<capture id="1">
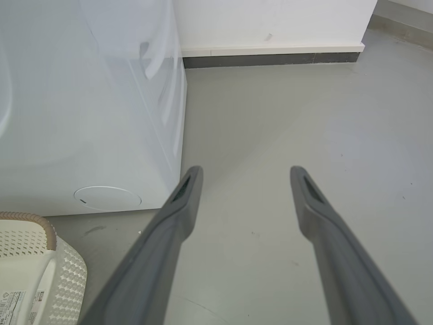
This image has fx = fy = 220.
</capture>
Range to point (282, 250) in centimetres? 45.2 cm
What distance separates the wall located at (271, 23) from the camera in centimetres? 73.4 cm
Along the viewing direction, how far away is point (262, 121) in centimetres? 67.9 cm
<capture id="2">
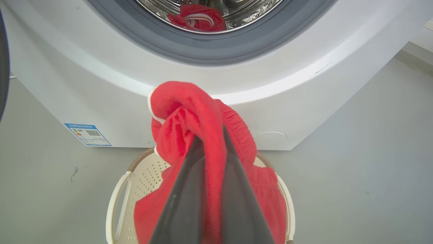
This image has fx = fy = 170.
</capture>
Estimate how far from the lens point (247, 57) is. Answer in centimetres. 27.2 cm
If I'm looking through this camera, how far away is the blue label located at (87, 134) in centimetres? 41.3 cm
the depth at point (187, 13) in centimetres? 44.9 cm
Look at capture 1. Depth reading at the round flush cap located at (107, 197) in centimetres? 44.4 cm
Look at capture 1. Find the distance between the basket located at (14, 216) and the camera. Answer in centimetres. 36.9 cm
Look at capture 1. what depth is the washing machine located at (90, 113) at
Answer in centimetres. 27.5 cm
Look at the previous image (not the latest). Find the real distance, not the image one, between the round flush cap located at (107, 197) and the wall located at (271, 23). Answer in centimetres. 73.1 cm
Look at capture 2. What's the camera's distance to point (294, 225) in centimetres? 27.6 cm
